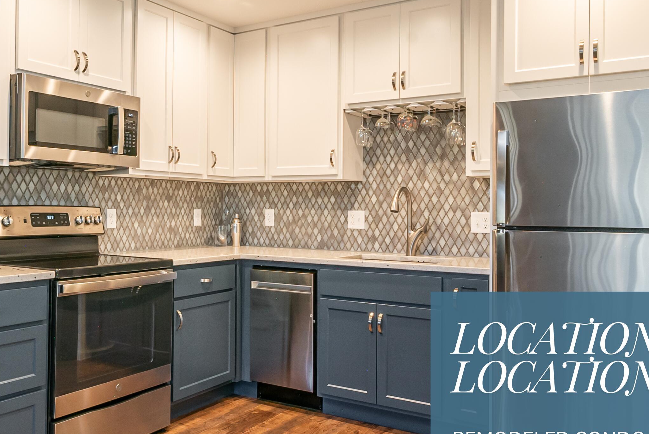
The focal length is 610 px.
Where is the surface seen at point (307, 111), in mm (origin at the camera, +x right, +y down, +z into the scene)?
(-102, -640, 3697)

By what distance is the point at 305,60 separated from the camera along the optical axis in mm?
3715

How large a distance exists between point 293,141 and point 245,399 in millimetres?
1582

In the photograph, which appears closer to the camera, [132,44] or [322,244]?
[132,44]

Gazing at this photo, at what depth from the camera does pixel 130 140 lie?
3076 millimetres

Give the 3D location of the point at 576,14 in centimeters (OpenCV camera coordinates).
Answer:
(106, -86, 263)

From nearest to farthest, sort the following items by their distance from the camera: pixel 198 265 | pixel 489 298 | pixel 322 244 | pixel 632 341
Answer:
pixel 632 341, pixel 489 298, pixel 198 265, pixel 322 244

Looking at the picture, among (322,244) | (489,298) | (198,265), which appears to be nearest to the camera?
(489,298)

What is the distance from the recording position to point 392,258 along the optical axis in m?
3.51

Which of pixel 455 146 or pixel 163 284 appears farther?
pixel 455 146

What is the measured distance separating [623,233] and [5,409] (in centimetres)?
245

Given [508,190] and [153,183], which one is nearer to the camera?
[508,190]

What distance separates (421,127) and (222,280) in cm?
148

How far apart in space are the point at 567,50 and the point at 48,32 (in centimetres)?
232

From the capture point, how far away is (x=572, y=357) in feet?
7.88

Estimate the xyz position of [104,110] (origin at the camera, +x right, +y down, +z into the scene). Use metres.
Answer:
(-1.09, -0.53, 2.98)

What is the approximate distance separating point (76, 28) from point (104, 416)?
72.0 inches

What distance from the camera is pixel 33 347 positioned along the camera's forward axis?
236cm

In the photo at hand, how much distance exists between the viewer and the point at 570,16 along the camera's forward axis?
2.65 meters

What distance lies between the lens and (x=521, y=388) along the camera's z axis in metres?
2.52

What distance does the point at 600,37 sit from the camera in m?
2.58

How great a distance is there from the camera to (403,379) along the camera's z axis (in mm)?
3040

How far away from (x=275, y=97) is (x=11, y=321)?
83.3 inches
